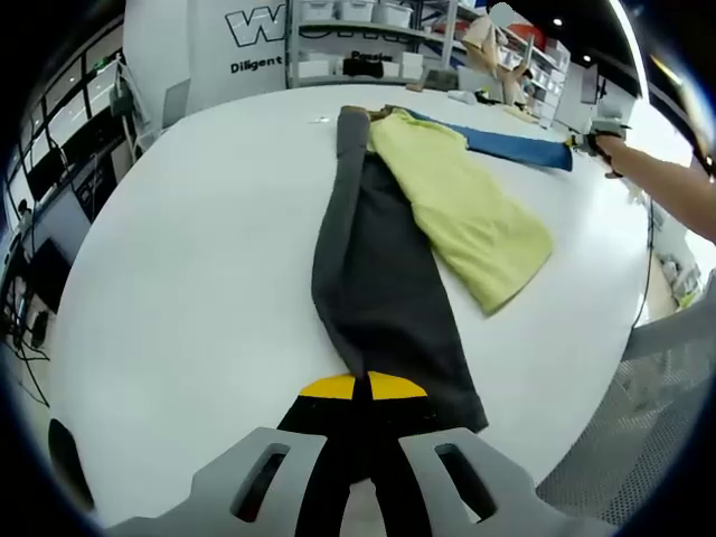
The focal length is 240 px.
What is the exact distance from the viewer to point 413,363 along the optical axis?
123 mm

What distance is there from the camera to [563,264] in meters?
0.19

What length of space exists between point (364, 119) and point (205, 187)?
24.3cm

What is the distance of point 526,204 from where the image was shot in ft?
0.84

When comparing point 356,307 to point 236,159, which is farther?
point 236,159

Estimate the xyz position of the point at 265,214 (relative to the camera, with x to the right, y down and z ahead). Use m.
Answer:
(-0.091, -0.051, 0.205)

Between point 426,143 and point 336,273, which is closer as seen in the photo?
point 336,273

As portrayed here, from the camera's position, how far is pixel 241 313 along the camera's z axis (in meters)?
0.14

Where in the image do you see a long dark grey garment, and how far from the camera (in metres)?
[386,269], 0.169 metres

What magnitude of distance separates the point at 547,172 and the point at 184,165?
0.70m

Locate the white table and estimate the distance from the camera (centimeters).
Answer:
(190, 280), 15.3 centimeters

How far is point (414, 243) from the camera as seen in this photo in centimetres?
18.5

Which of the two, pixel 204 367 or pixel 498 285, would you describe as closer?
pixel 204 367

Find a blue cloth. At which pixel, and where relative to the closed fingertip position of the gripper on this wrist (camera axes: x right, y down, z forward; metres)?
[503, 143], offset (0.292, -0.307, 0.253)

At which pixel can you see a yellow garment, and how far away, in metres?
[464,207], 0.205 metres

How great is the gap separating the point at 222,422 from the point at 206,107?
2694 mm

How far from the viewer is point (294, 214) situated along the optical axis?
0.674 feet

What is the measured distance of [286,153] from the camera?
290 millimetres

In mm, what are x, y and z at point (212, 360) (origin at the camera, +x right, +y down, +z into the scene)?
(-94, 57, 117)

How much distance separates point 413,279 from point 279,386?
0.367 ft

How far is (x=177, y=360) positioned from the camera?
11.2 centimetres
